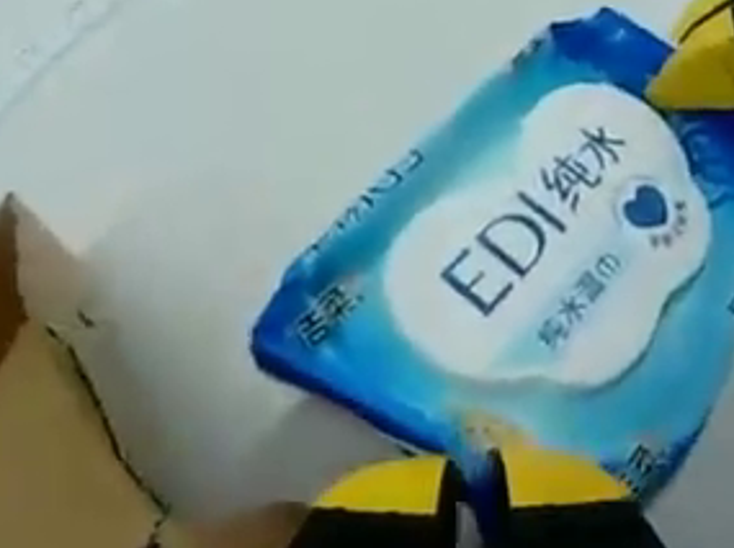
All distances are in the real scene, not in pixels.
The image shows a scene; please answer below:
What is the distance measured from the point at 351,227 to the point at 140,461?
0.12 m

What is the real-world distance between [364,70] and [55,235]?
0.17m

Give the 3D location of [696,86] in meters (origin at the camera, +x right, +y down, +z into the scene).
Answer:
(0.102, -0.058, 0.140)

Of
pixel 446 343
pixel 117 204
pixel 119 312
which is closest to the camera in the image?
pixel 446 343

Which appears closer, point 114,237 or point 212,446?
point 212,446

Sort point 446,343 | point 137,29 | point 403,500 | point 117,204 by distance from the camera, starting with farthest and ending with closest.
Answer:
point 137,29 → point 117,204 → point 446,343 → point 403,500

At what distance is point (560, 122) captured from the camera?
15.8cm

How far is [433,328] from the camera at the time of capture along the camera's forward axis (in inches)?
5.62

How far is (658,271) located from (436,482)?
87 mm

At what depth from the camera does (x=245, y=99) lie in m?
0.23

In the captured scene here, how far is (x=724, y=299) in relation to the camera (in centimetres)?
13.2

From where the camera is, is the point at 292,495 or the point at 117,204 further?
the point at 117,204

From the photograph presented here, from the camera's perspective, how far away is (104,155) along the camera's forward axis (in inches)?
9.44

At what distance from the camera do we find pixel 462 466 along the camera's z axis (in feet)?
0.42

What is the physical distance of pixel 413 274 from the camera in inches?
5.86

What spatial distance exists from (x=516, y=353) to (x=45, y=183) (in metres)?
0.24

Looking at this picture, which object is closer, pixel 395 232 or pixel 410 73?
pixel 395 232

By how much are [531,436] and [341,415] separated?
6.8cm

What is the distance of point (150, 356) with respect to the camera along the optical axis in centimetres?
19.7

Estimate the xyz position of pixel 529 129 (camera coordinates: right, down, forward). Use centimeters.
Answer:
(5.0, -4.5, 15.8)

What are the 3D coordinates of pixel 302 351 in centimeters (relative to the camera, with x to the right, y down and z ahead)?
(-1.8, 2.1, 14.7)

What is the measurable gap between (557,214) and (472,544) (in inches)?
4.00

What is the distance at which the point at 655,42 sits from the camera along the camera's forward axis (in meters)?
0.16
